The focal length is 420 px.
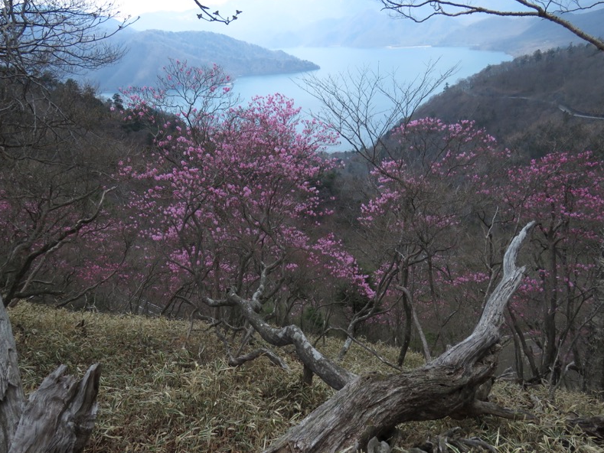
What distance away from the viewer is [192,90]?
778 cm

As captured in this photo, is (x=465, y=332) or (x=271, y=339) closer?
(x=271, y=339)

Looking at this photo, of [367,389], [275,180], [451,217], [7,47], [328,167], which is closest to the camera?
[367,389]

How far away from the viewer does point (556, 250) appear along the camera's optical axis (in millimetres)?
7409

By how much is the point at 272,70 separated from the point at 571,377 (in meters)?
14.1

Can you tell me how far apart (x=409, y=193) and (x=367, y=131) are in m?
1.05

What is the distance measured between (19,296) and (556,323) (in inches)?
393

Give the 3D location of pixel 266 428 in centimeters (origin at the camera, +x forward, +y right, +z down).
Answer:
(267, -22, 128)

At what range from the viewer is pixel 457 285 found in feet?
30.4

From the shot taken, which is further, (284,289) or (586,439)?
(284,289)

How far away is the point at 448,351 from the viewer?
2.57 metres

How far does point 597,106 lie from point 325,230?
32.9 ft

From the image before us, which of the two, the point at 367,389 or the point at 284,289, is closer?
the point at 367,389

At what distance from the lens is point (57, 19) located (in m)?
4.54

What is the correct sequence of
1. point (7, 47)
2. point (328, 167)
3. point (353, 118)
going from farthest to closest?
point (328, 167)
point (353, 118)
point (7, 47)

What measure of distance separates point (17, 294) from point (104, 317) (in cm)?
138

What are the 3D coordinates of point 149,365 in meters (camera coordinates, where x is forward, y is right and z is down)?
(3.70, -1.34, 1.22)

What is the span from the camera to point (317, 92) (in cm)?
625

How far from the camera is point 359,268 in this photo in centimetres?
1182

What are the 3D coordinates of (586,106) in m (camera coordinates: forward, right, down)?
(14.43, 9.81, -4.13)

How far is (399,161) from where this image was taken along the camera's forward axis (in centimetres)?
688

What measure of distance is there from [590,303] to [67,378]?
31.7ft

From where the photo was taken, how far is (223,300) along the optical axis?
171 inches
